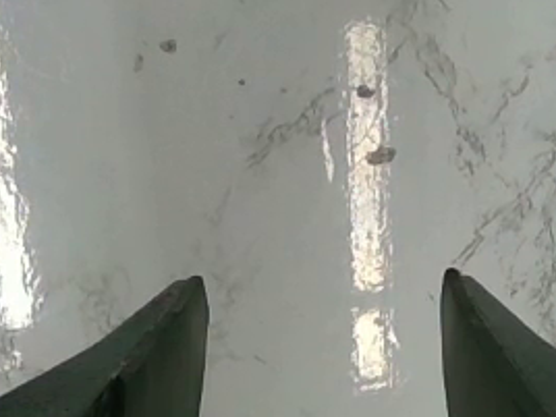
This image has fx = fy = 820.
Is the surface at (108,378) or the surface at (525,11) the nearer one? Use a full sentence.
Checking the surface at (108,378) against the surface at (525,11), the one with less depth is the surface at (108,378).

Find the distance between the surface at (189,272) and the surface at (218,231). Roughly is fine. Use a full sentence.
The 3D distance between the surface at (189,272) and the surface at (218,231) comes to 2 centimetres.

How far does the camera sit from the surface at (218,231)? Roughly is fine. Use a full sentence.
Relative to the camera, the surface at (218,231) sits at a depth of 29 centimetres.

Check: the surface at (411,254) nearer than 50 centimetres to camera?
yes

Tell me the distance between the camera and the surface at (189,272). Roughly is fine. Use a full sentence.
Measured from the camera, the surface at (189,272) is 30 centimetres away.

